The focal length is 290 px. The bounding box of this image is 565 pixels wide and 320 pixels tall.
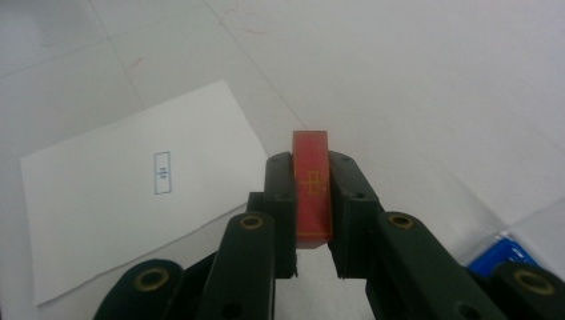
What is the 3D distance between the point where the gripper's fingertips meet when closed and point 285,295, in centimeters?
7.8

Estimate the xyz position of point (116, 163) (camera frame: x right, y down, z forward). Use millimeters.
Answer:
(-109, 3, 191)

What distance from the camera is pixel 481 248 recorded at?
16.7 cm

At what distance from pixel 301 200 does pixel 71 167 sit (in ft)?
0.579

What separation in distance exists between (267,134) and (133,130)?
94 mm

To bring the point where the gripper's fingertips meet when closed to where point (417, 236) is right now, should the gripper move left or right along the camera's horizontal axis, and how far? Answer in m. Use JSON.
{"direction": "right", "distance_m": 0.022}

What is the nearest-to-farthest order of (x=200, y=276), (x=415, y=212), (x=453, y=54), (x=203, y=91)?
(x=200, y=276) → (x=415, y=212) → (x=203, y=91) → (x=453, y=54)

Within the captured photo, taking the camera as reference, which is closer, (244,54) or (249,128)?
(249,128)

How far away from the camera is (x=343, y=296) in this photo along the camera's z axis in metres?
0.154

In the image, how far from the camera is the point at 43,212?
0.175 metres

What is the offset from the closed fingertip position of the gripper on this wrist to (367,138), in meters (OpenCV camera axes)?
(0.050, -0.022, 0.089)

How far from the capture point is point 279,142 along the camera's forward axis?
199mm

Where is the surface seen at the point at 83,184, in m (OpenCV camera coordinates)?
(-0.127, 0.016, 0.183)

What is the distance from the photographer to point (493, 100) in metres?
0.219

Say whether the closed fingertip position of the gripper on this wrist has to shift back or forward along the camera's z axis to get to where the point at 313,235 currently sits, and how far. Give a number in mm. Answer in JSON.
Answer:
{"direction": "back", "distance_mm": 28}

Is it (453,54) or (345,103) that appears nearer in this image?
(345,103)

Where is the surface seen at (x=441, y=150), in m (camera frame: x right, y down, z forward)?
(0.109, -0.007, 0.198)

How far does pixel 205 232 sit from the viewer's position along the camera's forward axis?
16.9 cm

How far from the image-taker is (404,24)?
260mm

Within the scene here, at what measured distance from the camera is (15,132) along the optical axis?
201 millimetres

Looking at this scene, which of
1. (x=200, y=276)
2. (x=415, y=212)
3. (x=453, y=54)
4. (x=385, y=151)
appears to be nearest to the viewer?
(x=200, y=276)

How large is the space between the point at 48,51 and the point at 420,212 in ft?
1.018

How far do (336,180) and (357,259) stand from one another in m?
0.023

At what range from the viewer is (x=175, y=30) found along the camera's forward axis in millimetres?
253

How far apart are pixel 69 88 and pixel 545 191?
1.120 ft

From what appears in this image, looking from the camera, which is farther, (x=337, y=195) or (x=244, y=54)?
(x=244, y=54)

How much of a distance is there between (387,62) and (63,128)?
0.250m
